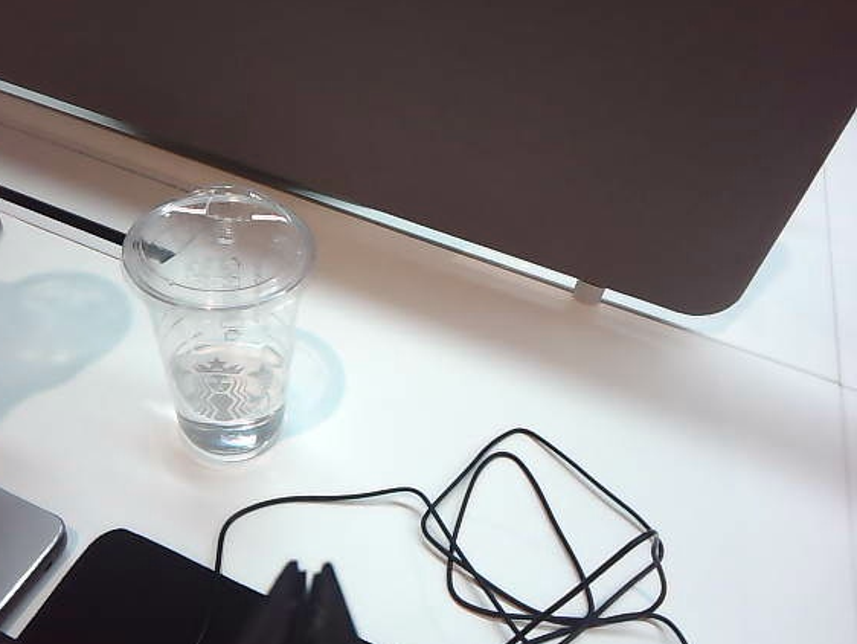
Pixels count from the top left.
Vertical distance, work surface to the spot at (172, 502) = 0.000 meters
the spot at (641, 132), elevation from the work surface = 0.162 meters
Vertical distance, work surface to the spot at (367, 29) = 0.180 meters
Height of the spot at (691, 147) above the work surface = 0.161 meters
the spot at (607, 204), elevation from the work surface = 0.101 meters
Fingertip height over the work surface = 0.276 meters
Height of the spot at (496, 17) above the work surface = 0.210 meters
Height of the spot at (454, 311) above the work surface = 0.000 meters
